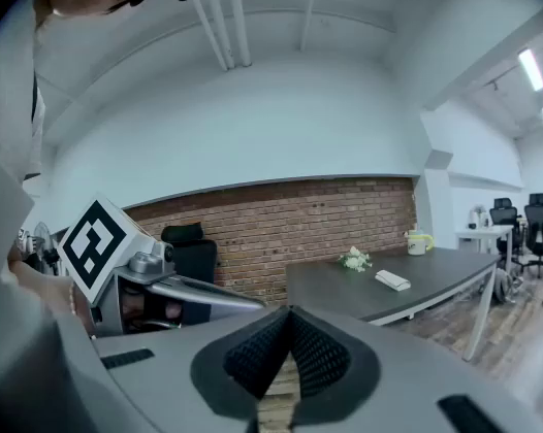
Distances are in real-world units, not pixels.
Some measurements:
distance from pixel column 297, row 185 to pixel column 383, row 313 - 4 feet.
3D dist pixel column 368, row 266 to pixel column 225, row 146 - 4 feet.
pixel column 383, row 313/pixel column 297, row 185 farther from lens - Pixel column 297, row 185.
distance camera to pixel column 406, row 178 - 4 feet.
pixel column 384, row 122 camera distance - 4 feet.
